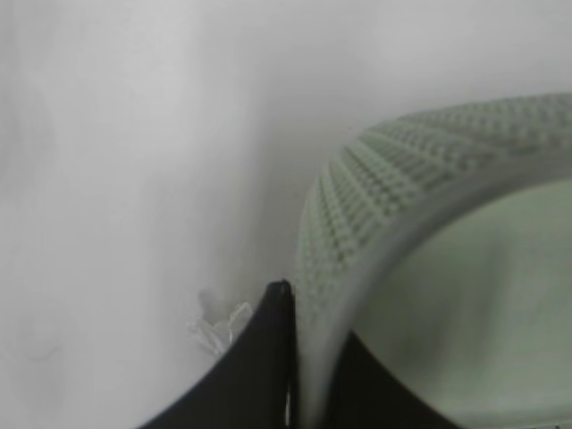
The spot at pixel (100, 162) appears at a camera distance of 21 cm.
The spot at pixel (61, 86) lies at roughly 19 cm from the camera.
The real-world distance between the spot at pixel (100, 162) and the spot at pixel (530, 79) is approximately 21 cm.
The segment joining the spot at pixel (207, 287) and the spot at pixel (381, 13) has a length of 16 cm.
Measured from the camera, the spot at pixel (248, 227) is 22 cm away.
From the camera's viewpoint, the farther of the spot at pixel (381, 13) and the spot at pixel (207, 287) is the spot at pixel (207, 287).
The camera depth at the spot at pixel (530, 79) is 21 cm.
